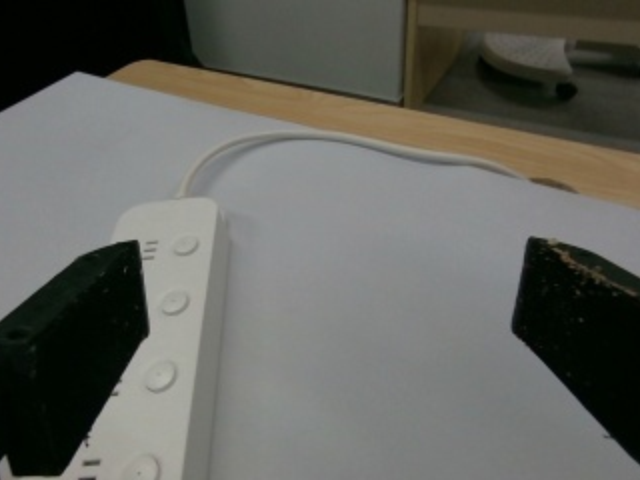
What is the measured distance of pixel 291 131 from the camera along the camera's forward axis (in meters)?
0.386

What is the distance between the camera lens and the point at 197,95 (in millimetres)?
524

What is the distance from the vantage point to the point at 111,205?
341 millimetres

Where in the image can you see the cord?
[327,137]

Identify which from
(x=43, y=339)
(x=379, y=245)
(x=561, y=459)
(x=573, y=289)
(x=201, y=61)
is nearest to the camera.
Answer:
(x=43, y=339)

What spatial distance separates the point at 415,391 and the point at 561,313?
14.0cm

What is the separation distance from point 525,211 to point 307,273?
0.503 ft

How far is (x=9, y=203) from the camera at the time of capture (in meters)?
0.357

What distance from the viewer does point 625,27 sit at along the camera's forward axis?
44.24 inches

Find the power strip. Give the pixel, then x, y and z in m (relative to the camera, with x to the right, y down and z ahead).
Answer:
(161, 351), at (-0.076, 0.053, 0.203)

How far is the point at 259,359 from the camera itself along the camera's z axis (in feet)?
0.760

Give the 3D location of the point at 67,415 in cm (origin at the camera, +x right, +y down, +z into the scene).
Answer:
(-3.9, 2.7, 6.5)

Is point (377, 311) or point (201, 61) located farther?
point (201, 61)

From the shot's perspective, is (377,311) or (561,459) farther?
(377,311)

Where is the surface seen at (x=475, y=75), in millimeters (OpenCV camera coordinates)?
(613, -656, 1749)

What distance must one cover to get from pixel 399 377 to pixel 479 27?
1.357 m

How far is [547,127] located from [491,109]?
20.0cm

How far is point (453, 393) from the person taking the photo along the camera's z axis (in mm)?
210

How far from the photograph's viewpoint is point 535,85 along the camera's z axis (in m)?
1.650
